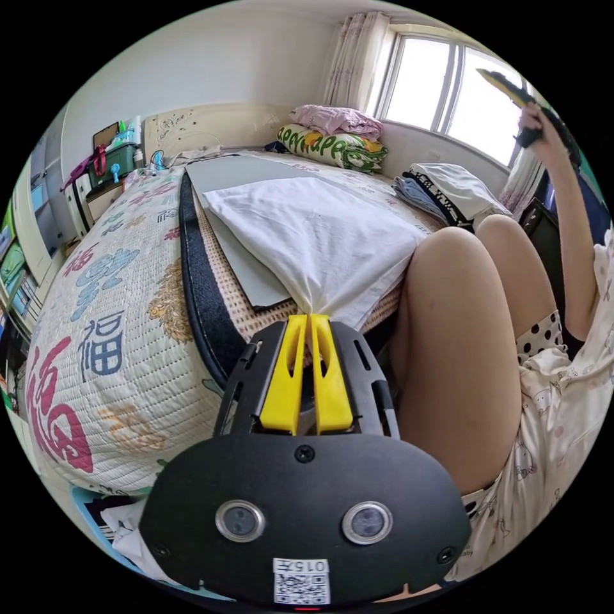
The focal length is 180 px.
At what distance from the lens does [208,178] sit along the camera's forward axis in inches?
29.40

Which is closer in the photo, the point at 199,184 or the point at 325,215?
the point at 325,215

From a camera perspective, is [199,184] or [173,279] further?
[199,184]

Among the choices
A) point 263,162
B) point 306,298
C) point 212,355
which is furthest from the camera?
point 263,162

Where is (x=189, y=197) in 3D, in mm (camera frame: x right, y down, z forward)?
(-501, -491, 565)

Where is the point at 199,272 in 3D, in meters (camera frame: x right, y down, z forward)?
(-0.212, -0.081, 0.307)

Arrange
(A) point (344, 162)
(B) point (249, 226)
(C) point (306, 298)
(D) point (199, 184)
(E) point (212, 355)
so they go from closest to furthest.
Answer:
1. (E) point (212, 355)
2. (C) point (306, 298)
3. (B) point (249, 226)
4. (D) point (199, 184)
5. (A) point (344, 162)

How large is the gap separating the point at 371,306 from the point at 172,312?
1.160ft

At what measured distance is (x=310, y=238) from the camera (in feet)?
1.183

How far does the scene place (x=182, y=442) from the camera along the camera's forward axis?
0.706ft

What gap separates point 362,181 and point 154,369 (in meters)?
1.686

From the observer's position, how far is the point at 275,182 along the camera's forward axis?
22.08 inches

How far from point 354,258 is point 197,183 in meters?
0.954

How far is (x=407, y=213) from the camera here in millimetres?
834

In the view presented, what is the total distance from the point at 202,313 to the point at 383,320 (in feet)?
1.167

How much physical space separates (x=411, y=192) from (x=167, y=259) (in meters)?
1.362

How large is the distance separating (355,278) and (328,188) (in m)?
0.537

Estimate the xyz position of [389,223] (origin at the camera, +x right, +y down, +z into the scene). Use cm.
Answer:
(22.9, -25.8, 44.5)

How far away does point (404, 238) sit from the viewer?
394 mm

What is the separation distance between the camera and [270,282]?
30.5 cm

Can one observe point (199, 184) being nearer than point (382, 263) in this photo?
No

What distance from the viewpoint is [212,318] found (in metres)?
0.253

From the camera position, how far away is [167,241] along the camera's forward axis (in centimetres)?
39.7
